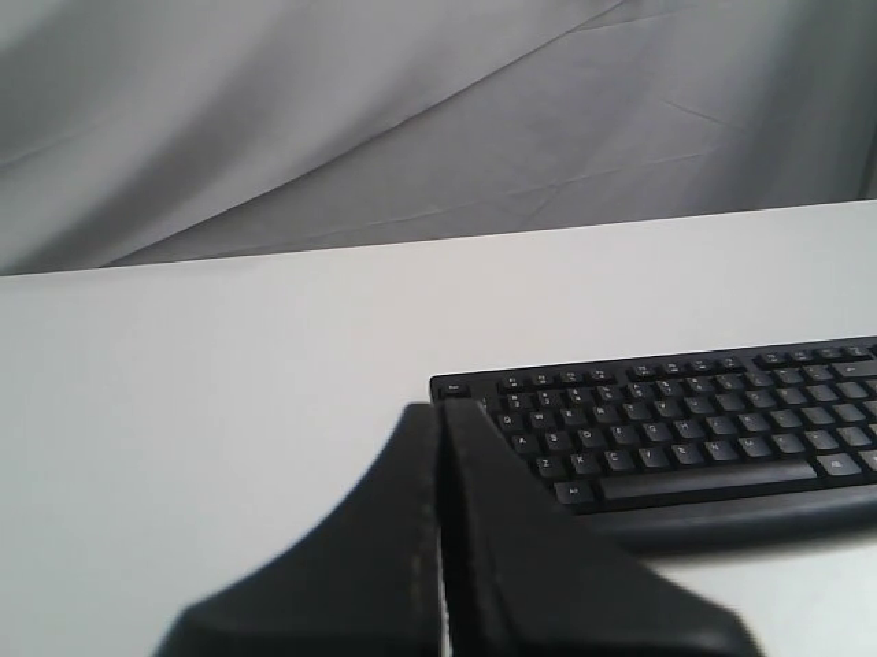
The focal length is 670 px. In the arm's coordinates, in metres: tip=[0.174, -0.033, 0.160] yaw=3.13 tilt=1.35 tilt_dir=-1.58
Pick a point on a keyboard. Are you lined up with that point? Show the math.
Keyboard: pixel (680, 452)
Spot straight below the gripper: below the picture
Offset right in the picture ≈ 0.123 m
Offset up in the picture ≈ 0.171 m
Picture right, in the arm's axes = (cos(yaw), sin(yaw)) = (cos(3.13), sin(3.13)) = (-1.000, 0.012)
Picture up, in the arm's axes = (-sin(yaw), cos(yaw)) = (-0.012, -1.000)
Move = offset right · picture right + offset up · picture up = 0.123 · (-1.000, 0.012) + 0.171 · (-0.012, -1.000) = (-0.125, -0.170) m
Target = tip + move = (0.174, -0.033) + (-0.125, -0.170) = (0.049, -0.203) m
Distance to move = √((-0.125)² + (-0.170)²) = 0.211 m
Lined up (within 0.02 m)? 0.211 ≥ 0.02, so no
